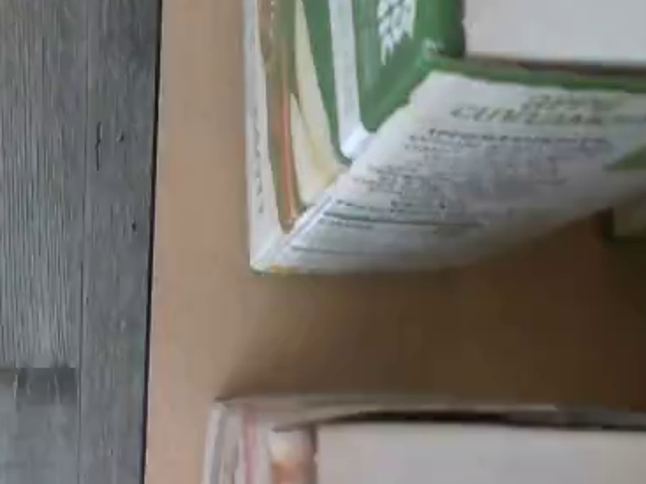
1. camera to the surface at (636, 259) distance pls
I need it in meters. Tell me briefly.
Roughly 0.334 m.
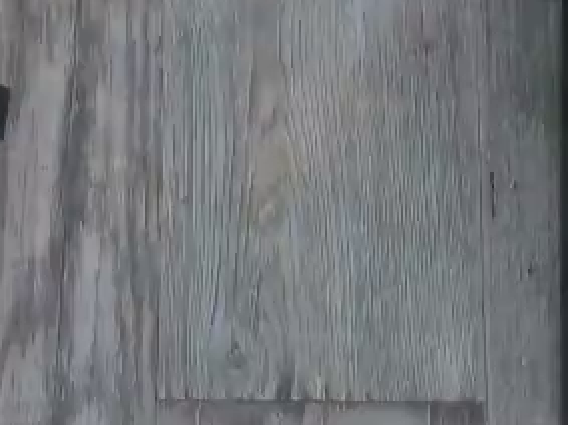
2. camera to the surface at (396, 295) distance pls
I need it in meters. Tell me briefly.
Roughly 0.491 m.
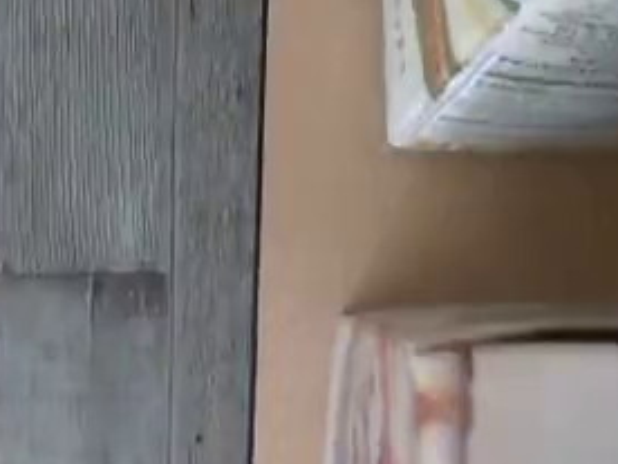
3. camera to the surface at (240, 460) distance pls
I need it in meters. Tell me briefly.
Roughly 0.388 m.
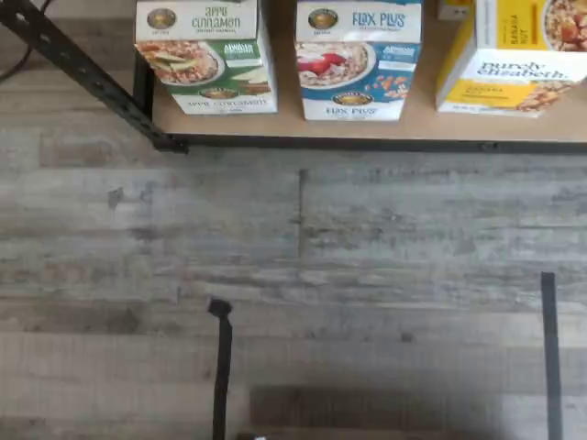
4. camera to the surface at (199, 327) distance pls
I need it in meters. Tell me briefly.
Roughly 0.808 m.
